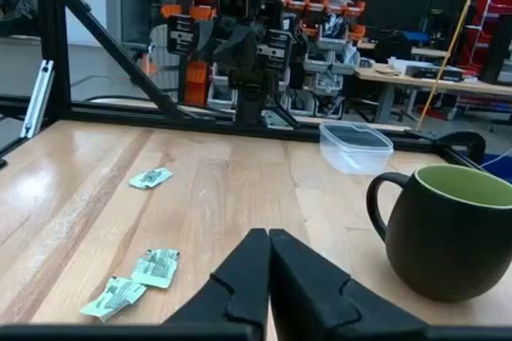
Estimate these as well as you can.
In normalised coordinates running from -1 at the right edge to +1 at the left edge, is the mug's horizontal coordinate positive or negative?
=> Negative
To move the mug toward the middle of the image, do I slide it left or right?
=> Left
